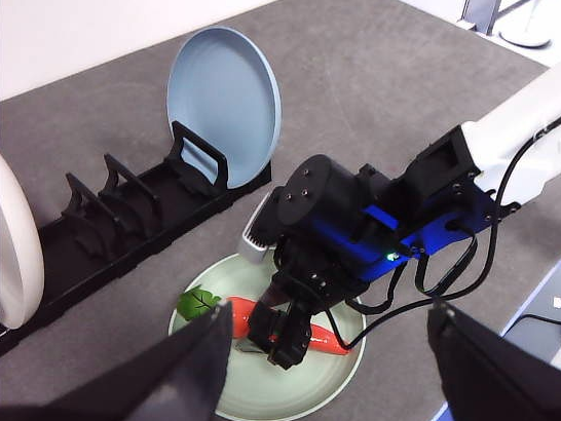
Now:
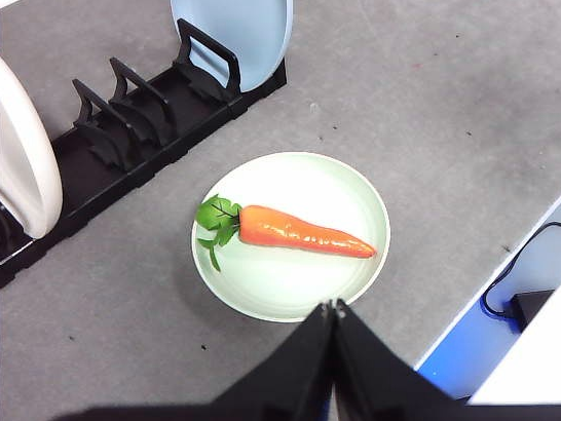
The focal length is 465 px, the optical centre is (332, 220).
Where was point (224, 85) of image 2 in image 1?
[212, 182]
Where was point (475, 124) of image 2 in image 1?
hidden
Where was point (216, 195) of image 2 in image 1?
[197, 287]
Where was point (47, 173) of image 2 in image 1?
[31, 263]
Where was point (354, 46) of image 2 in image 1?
[336, 149]
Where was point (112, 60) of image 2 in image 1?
[106, 156]
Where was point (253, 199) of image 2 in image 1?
[233, 291]
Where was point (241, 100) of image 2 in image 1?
[228, 195]
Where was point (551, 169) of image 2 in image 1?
[519, 271]
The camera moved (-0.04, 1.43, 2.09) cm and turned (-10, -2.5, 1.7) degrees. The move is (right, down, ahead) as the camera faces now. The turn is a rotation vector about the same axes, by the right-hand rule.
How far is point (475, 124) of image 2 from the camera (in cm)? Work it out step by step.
Same point in image 1: hidden, so can't triangulate
Estimated depth ≈ 58.1 cm
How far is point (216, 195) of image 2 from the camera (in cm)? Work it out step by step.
Same point in image 1: (197, 287)
Lens distortion: small
With the camera's turn undone = (197, 287) rotated by (10, 2.5, -1.7) degrees = (221, 209)
Parallax in y = 209 - 195 = 14 px
Pixels from centre = 209 - 220 = -11 px
Depth = (focal length · move down - pixels from centre · move ahead) / parallax = (465 · 1.43 - (-11) · 2.09) / 14 = (664.95 - (-22.99)) / 14 = 687.94 / 14 = 49.1 cm
